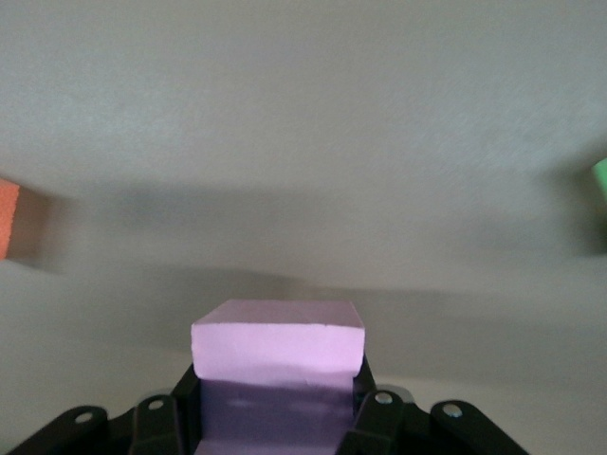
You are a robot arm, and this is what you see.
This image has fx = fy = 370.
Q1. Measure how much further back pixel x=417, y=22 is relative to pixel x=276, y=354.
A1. 8.4 centimetres

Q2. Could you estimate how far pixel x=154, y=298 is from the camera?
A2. 26.0 centimetres

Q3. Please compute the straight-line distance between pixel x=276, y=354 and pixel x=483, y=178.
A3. 17.0 centimetres

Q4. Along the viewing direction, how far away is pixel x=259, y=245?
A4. 24.6 centimetres

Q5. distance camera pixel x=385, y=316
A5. 24.5 centimetres

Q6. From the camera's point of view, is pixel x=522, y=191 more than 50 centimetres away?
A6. no

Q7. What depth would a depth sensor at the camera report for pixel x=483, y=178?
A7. 22.5 centimetres

